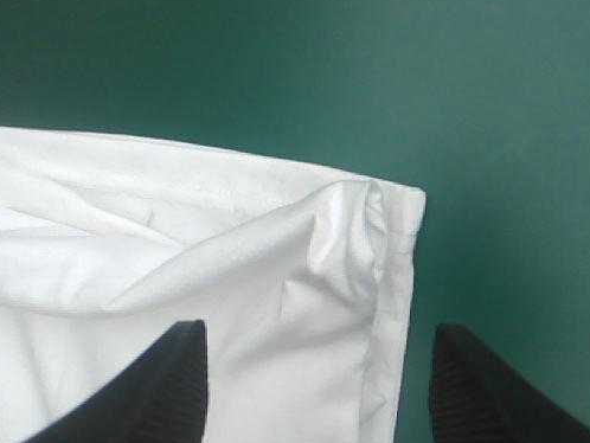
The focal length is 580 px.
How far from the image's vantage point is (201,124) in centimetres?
24.9

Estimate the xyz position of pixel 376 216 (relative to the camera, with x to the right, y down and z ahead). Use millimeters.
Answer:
(31, -2, 220)

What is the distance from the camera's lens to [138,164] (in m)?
0.26

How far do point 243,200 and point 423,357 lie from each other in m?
0.10

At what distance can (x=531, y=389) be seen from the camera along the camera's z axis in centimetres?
9.3

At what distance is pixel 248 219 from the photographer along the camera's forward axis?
0.24 metres

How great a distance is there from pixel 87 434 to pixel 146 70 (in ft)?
0.67

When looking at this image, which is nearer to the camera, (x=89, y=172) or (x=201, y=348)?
(x=201, y=348)

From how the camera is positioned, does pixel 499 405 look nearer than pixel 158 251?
Yes

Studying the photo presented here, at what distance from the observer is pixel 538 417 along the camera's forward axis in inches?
3.30

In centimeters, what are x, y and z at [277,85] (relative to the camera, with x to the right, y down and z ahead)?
(-0.7, -5.6, 23.9)

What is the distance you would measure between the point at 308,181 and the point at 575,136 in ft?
0.33

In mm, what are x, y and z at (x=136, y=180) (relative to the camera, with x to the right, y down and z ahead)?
(-69, -18, 258)

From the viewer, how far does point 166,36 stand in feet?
0.83

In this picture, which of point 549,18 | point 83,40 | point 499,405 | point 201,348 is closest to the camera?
point 499,405

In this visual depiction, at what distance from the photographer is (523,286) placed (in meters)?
0.21

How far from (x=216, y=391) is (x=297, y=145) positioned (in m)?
0.10

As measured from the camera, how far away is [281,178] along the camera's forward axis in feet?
0.79

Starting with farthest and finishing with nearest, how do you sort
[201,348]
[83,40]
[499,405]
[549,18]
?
1. [83,40]
2. [549,18]
3. [201,348]
4. [499,405]

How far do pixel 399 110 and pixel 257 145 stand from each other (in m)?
0.06

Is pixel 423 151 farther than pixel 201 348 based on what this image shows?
Yes

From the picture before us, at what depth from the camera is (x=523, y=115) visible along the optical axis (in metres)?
0.21

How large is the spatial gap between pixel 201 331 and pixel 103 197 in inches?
6.46
